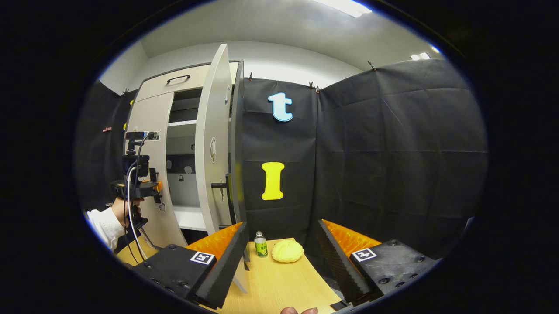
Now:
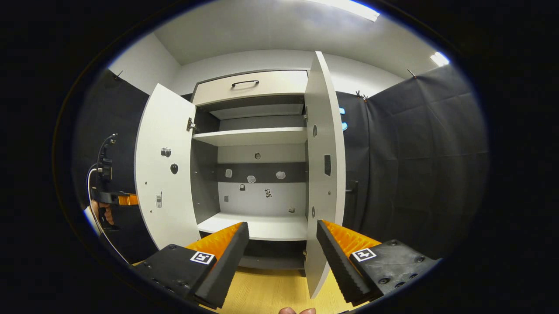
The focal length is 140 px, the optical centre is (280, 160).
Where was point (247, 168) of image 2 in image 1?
[184, 159]
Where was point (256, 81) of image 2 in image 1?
[187, 76]
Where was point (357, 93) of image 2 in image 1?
[310, 84]
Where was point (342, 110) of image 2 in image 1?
[289, 101]
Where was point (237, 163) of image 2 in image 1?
[177, 155]
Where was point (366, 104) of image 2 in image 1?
[318, 95]
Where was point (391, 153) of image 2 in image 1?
[337, 145]
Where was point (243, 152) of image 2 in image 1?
[181, 143]
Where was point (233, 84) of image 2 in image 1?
[168, 80]
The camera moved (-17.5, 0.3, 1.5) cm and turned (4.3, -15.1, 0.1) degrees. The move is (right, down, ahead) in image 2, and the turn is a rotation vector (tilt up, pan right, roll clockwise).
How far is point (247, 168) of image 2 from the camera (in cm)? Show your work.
Match in image 1: (184, 159)
Lens distortion: too large to triangulate
Depth ≈ 81.2 cm
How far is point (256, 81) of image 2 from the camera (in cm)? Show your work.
Match in image 1: (187, 76)
Lens distortion: too large to triangulate
Depth ≈ 49.5 cm
